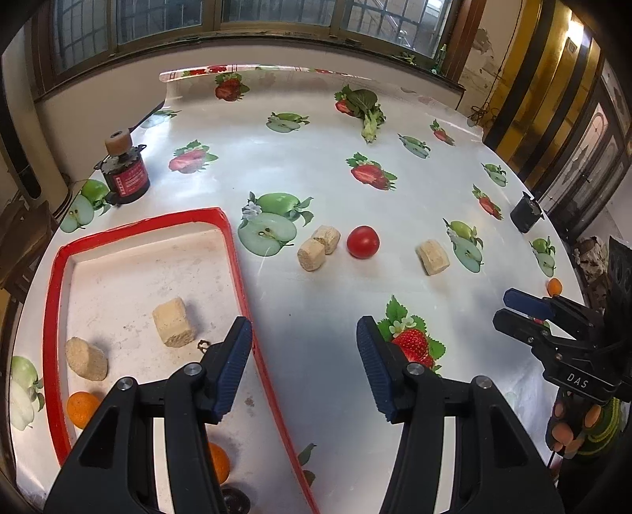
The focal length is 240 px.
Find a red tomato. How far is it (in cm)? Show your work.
Position in the image: (362, 241)
Opposite edges: (351, 255), (375, 231)
Span in the image = √((375 − 351)² + (255 − 231)²) = 34 px
True span ≈ 3.4 cm
Depth = focal length × true span ÷ span in the image = 240 × 3.4 ÷ 34 = 24.0 cm
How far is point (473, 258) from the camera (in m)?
0.279
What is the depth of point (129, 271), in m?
0.199
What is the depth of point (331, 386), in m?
0.176
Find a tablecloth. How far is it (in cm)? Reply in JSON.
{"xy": [308, 166], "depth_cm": 32.8}
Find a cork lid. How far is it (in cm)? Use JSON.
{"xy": [119, 143], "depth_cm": 19.3}
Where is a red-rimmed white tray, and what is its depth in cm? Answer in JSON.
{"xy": [233, 253], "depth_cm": 20.0}
